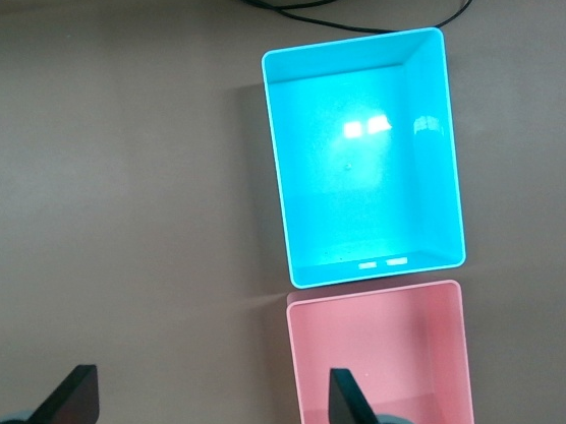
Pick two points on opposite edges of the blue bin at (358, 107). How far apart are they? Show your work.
Physical size ≈ 25.3 cm
Opposite edges: (277, 169), (453, 146)
Size in pixels = √((453 − 277)² + (169 − 146)²) = 177 px
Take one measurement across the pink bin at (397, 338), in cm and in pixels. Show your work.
Physical size ≈ 25.4 cm
Opposite edges: (297, 387), (467, 368)
Size in pixels = √((467 − 297)² + (387 − 368)²) = 171 px
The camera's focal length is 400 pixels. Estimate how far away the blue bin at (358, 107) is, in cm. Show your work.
Depth = focal length × physical size ÷ size in pixels = 400 × 25.3 ÷ 177 = 57.2 cm
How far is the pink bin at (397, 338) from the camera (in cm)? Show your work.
Depth = focal length × physical size ÷ size in pixels = 400 × 25.4 ÷ 171 = 59.4 cm
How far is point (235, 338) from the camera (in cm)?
64.4
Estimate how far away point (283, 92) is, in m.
0.623
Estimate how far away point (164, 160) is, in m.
0.629
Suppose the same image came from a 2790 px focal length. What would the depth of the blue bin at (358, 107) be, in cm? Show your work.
Depth = focal length × physical size ÷ size in pixels = 2790 × 25.3 ÷ 177 = 398.8 cm
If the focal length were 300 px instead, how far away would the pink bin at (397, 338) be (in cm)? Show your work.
Depth = focal length × physical size ÷ size in pixels = 300 × 25.4 ÷ 171 = 44.6 cm
